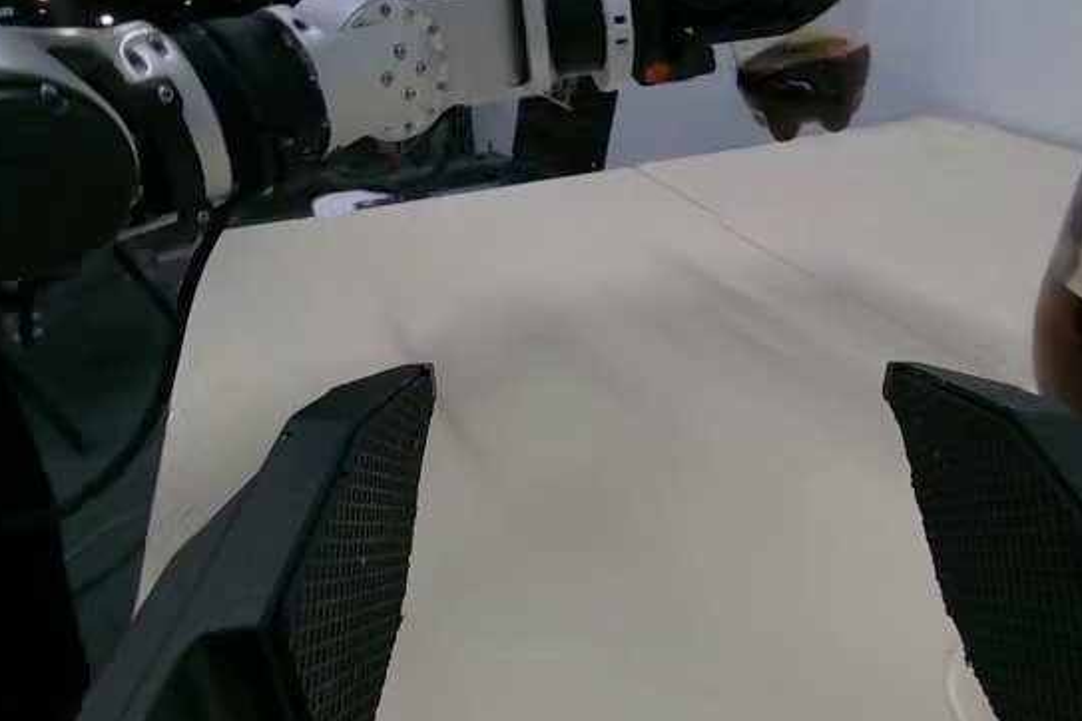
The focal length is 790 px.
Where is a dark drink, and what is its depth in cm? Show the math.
Position in the image: (798, 84)
Edge pixels: (744, 97), (868, 75)
Size in pixels = √((868 − 744)² + (97 − 75)²) = 126 px
Actual size ≈ 6.3 cm
Depth = focal length × actual size / size in pixels = 790 × 6.3 / 126 = 39.5 cm
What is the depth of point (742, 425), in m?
0.361
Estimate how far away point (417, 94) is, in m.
0.327
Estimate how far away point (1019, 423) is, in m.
0.075
